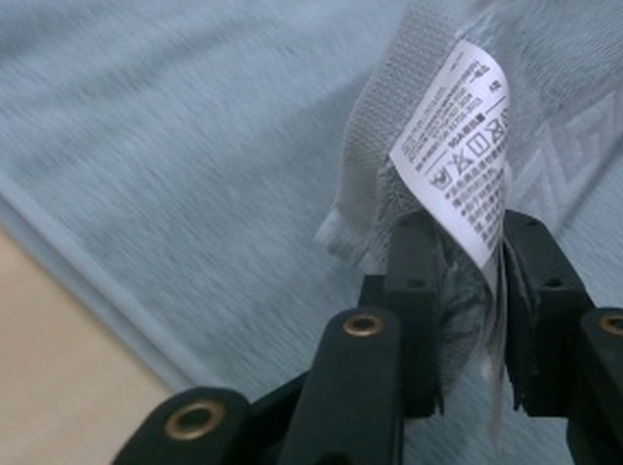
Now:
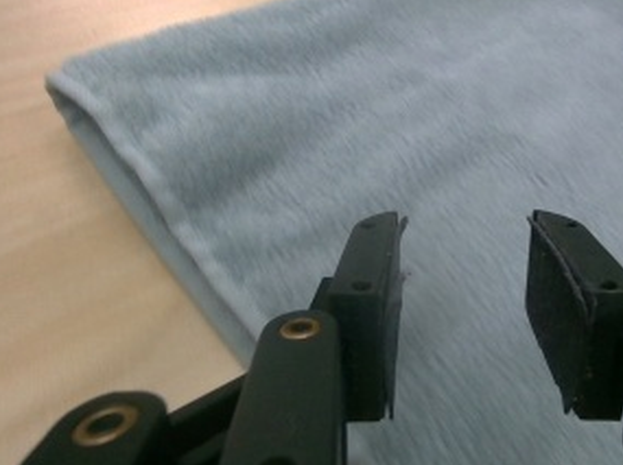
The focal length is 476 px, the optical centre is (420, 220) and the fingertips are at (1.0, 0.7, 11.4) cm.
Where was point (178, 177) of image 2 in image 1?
out of view
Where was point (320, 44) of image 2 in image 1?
out of view
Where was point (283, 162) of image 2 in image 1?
[31, 48]
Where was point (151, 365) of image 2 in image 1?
out of view
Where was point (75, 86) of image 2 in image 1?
out of view
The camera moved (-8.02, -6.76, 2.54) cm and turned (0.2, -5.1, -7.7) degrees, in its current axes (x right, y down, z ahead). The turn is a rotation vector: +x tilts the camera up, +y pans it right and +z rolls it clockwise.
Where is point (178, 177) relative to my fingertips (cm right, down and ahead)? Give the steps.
In image 1: out of view, so can't triangulate
Estimated depth ~ 15.7 cm
Right of the camera = (x - centre x) * depth / focal length = (178 - 420) * 15.7 / 476 = -8.0 cm
Down from the camera = (y - centre y) * depth / focal length = (177 - 220) * 15.7 / 476 = -1.4 cm
Offset = (right, down, depth) - fingertips = (-8.0, -1.4, 15.7) - (1.0, 0.7, 11.4) = (-9.0, -2.1, 4.3) cm
Between the fingers? no
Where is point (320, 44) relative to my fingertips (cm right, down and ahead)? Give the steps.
In image 1: out of view, so can't triangulate
Estimated depth ~ 21.0 cm
Right of the camera = (x - centre x) * depth / focal length = (320 - 420) * 21.0 / 476 = -4.4 cm
Down from the camera = (y - centre y) * depth / focal length = (44 - 220) * 21.0 / 476 = -7.8 cm
Offset = (right, down, depth) - fingertips = (-4.4, -7.8, 21.0) - (1.0, 0.7, 11.4) = (-5.4, -8.5, 9.6) cm
Between the fingers? no
